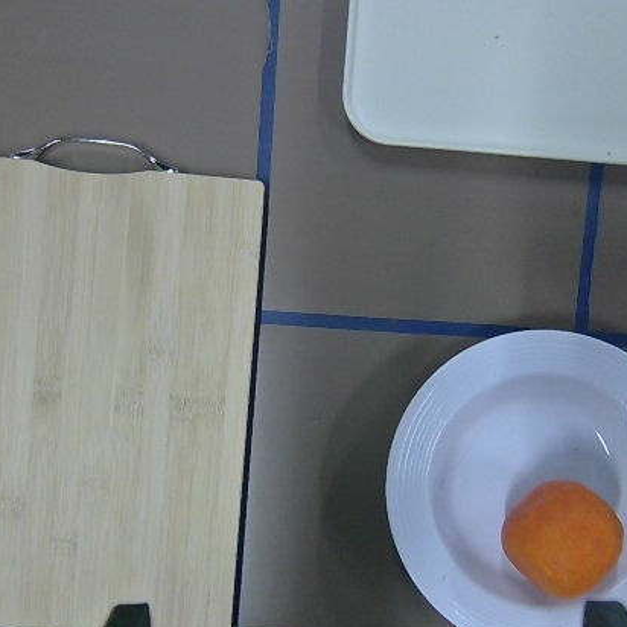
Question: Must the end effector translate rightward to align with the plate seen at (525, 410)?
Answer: Yes.

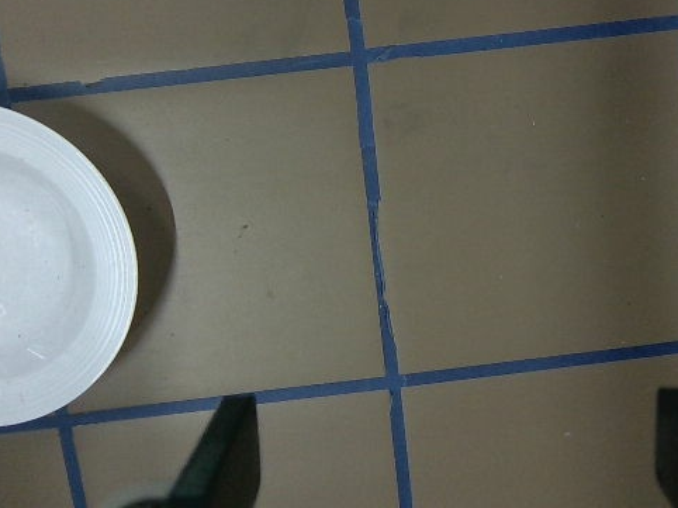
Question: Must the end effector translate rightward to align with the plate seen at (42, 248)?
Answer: No.

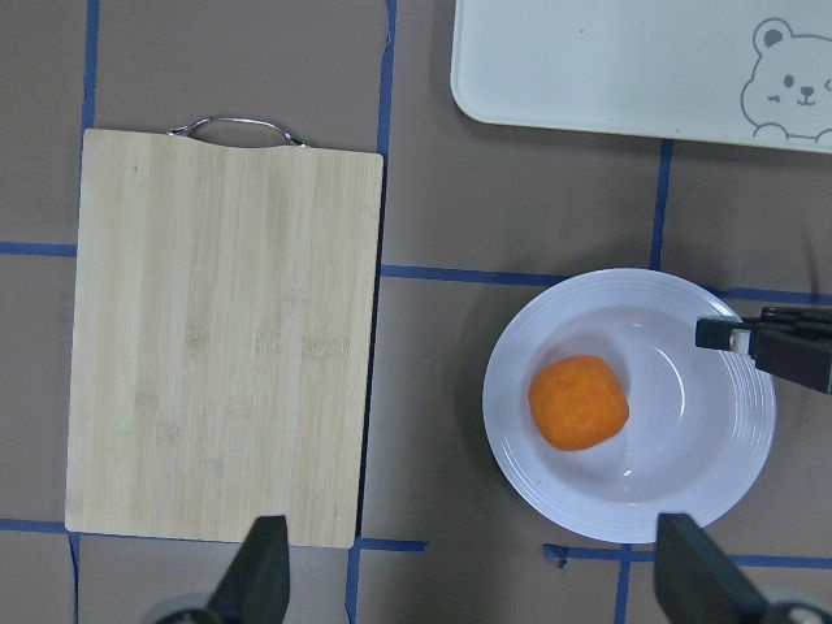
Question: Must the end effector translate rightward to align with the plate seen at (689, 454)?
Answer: Yes.

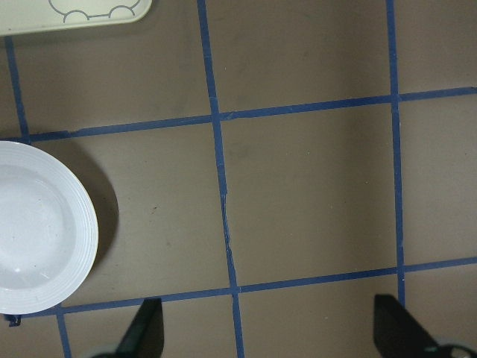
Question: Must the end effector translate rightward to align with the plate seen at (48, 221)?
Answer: No.

